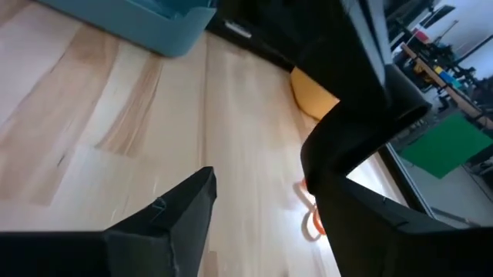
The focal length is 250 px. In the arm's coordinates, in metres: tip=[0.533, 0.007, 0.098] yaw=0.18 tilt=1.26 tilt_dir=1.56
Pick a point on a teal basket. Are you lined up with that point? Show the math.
Teal basket: at (163, 24)
Going straight down, the gripper lands at: (184, 263)
Error right in the image ≈ -0.085 m
Error up in the image ≈ 0.208 m
Image right, in the arm's axes = (cos(yaw), sin(yaw)) = (cos(0.18), sin(0.18)) = (0.984, 0.179)
Image up, in the arm's axes = (-sin(yaw), cos(yaw)) = (-0.179, 0.984)
Move = error right × image right + error up × image up = -0.085 × (0.984, 0.179) + 0.208 × (-0.179, 0.984) = (-0.121, 0.189) m
Goal = tip + move = (0.533, 0.007) + (-0.121, 0.189) = (0.412, 0.196) m
Length of the move = √((-0.121)² + 0.189²) = 0.224 m
Lined up (within 0.02 m)? 0.224 ≥ 0.02, so no
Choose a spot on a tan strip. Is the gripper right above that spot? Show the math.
Tan strip: at (41, 129)
Going straight down, the gripper lands at: (184, 263)
Error right in the image ≈ -0.120 m
Error up in the image ≈ 0.063 m
Image right, in the arm's axes = (cos(yaw), sin(yaw)) = (cos(0.18), sin(0.18)) = (0.984, 0.179)
Image up, in the arm's axes = (-sin(yaw), cos(yaw)) = (-0.179, 0.984)
Move = error right × image right + error up × image up = -0.120 × (0.984, 0.179) + 0.063 × (-0.179, 0.984) = (-0.129, 0.041) m
Goal = tip + move = (0.533, 0.007) + (-0.129, 0.041) = (0.404, 0.048) m
Length of the move = √((-0.129)² + 0.041²) = 0.135 m
Lined up (within 0.02 m)? 0.135 ≥ 0.02, so no
